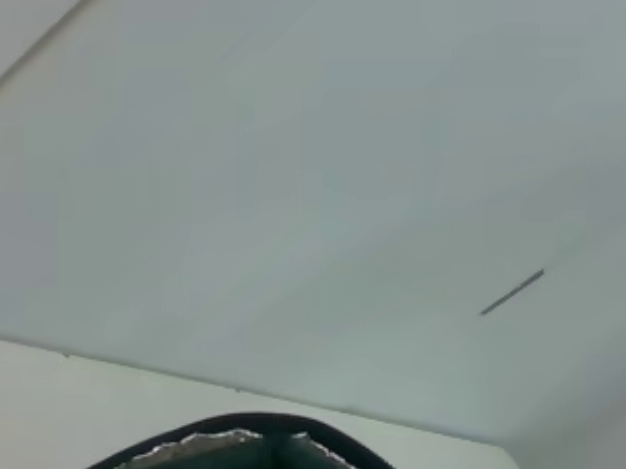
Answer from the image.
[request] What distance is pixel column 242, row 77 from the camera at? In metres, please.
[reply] about 0.430 m
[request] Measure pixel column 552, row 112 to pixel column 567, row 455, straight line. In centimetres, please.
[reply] about 53.2 cm
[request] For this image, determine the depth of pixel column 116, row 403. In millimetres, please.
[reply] about 542 mm
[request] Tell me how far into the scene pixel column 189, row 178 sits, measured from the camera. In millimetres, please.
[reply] about 466 mm
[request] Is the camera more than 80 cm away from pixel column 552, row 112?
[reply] nope
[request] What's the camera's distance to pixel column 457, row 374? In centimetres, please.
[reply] about 75.3 cm
